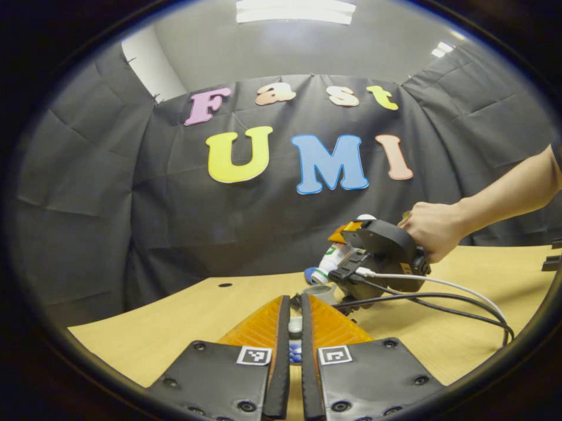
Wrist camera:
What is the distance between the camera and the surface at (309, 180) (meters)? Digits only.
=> 0.841
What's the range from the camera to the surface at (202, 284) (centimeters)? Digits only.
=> 71.9
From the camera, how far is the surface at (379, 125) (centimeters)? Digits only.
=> 87.6
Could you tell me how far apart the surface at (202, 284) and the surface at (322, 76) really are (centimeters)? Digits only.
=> 161.5
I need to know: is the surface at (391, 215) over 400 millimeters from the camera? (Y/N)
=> Y
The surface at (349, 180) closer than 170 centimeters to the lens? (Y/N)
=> Y
